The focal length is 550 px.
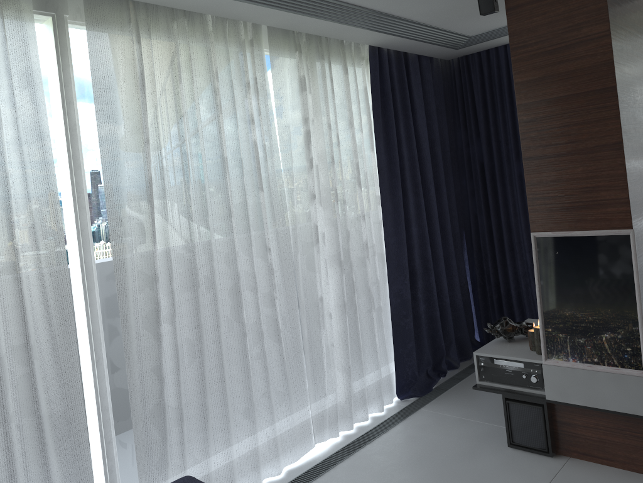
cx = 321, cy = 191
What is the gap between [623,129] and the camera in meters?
2.69

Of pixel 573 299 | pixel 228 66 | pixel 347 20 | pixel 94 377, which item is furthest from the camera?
pixel 347 20

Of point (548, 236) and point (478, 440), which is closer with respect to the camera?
point (548, 236)

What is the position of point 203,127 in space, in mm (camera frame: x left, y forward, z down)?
(635, 2974, -346)

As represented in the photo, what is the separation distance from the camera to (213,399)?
112 inches

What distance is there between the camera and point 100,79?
2.53 metres

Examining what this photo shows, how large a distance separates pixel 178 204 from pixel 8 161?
2.56 ft

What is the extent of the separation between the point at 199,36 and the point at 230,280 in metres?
1.31

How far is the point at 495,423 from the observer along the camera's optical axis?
3.45m

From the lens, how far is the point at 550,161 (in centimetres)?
290

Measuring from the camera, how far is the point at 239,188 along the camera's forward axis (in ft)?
10.1

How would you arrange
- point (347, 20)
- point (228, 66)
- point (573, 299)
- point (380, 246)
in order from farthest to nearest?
1. point (380, 246)
2. point (347, 20)
3. point (228, 66)
4. point (573, 299)

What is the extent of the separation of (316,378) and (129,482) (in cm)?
117

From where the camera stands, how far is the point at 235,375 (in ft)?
9.75

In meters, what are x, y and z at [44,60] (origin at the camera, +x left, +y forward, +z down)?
(1.25, 2.51, -0.59)

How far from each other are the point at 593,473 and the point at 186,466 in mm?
2015

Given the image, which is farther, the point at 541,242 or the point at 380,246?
the point at 380,246

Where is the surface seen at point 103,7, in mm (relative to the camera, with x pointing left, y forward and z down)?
(1010, 2574, -853)

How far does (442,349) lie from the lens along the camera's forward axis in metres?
4.34

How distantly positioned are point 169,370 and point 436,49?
3.05 m

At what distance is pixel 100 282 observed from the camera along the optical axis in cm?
268

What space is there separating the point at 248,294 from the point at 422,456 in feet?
4.42

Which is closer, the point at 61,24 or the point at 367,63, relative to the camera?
the point at 61,24
